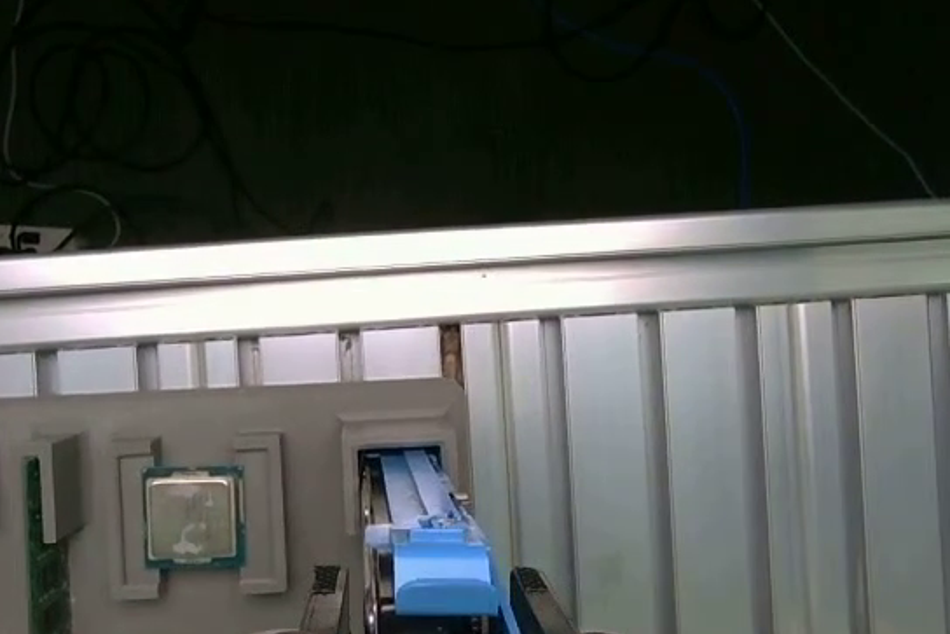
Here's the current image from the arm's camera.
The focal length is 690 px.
- A point one quarter of the way from the disk toward the grey fixture lies on which side of the disk, left or right?
- Left
- Considering only the grey fixture and the disk, is the disk in the background or the foreground?
- The foreground
- A laser rangefinder at the camera fires one pulse that strikes both the grey fixture and the disk. Does the reflection off the grey fixture come back later?
- Yes
- Reading this image like a line of Arabic text, which would you reach first, the disk or the processor chip seen at (x=194, y=516)?
- The disk
